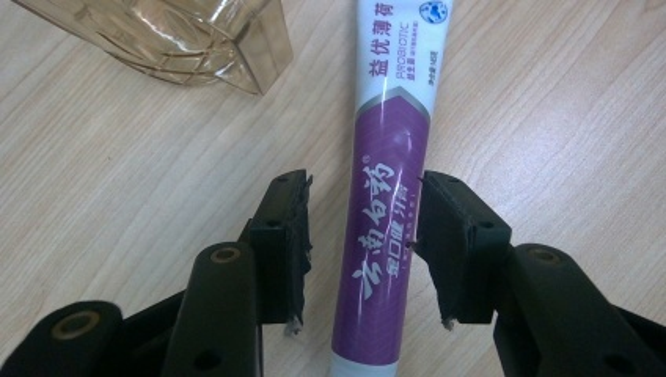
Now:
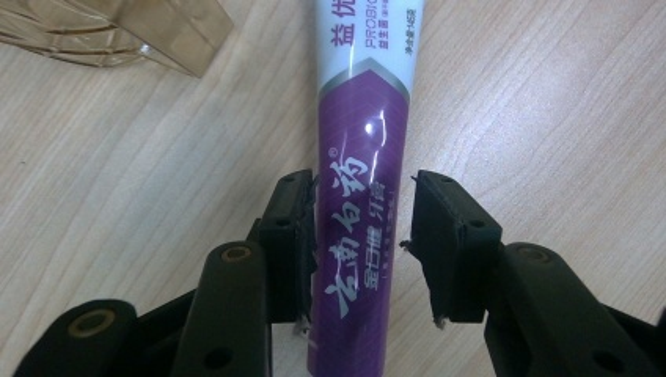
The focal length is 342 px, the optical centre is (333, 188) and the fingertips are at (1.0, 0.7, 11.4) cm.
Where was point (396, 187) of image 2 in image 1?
[416, 191]
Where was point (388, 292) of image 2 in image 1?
[407, 282]
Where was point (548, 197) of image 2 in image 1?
[551, 213]
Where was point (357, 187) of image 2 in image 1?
[384, 188]
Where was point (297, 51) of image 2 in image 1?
[339, 80]
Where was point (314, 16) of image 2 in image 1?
[356, 53]
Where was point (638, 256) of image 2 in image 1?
[635, 273]
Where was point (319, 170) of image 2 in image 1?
[353, 173]
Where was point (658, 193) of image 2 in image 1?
[651, 216]
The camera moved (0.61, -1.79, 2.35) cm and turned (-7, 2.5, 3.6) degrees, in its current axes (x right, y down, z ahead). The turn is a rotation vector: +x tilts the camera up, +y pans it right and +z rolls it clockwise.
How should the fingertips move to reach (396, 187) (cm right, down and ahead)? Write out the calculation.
Match in image 1: (416, 191)
Lens distortion: small
With the camera's turn undone = (416, 191) rotated by (7, -2.5, -3.6) degrees = (400, 144)
Disparity in y = 144 − 187 = -43 px
Pixels from centre = 144 − 188 = -44 px
Depth = (focal length × move down − pixels from centre × move ahead) ÷ disparity = (342 × (-1.79) − (-44) × 2.35) ÷ (-43) = (-612.18 − (-103.4)) ÷ (-43) = -508.78 ÷ (-43) = 11.8 cm
Right of the camera = (x − centre x) × depth ÷ focal length = (396 − 333) × 11.8 ÷ 342 = 2.2 cm
Down from the camera = (y − centre y) × depth ÷ focal length = (187 − 188) × 11.8 ÷ 342 = 0.0 cm
Offset = (right, down, depth) − fingertips = (2.2, 0.0, 11.8) − (1.0, 0.7, 11.4) = (1.2, -0.7, 0.4) cm
Between the fingers? maybe
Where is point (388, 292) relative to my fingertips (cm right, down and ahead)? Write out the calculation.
Match in image 1: (407, 282)
Lens distortion: small
With the camera's turn undone = (407, 282) rotated by (7, -2.5, -3.6) degrees = (394, 234)
Disparity in y = 234 − 292 = -58 px
Pixels from centre = 234 − 188 = 46 px
Depth = (focal length × move down − pixels from centre × move ahead) ÷ disparity = (342 × (-1.79) − 46 × 2.35) ÷ (-58) = (-612.18 − 108.1) ÷ (-58) = -720.28 ÷ (-58) = 12.4 cm
Right of the camera = (x − centre x) × depth ÷ focal length = (388 − 333) × 12.4 ÷ 342 = 2.0 cm
Down from the camera = (y − centre y) × depth ÷ focal length = (292 − 188) × 12.4 ÷ 342 = 3.8 cm
Offset = (right, down, depth) − fingertips = (2.0, 3.8, 12.4) − (1.0, 0.7, 11.4) = (1.0, 3.1, 1.0) cm
Between the fingers? no
